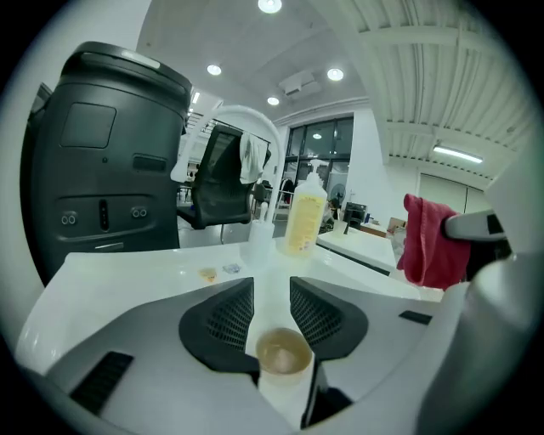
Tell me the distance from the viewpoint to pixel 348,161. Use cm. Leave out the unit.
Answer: 456.2
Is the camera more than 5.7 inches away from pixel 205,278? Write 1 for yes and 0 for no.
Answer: 1
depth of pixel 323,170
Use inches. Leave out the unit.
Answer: 209.7
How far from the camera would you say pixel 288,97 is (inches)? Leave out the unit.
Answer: 179.3
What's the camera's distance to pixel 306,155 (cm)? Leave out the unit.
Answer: 587.9
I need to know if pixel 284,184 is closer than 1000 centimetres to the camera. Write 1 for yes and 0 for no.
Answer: 1
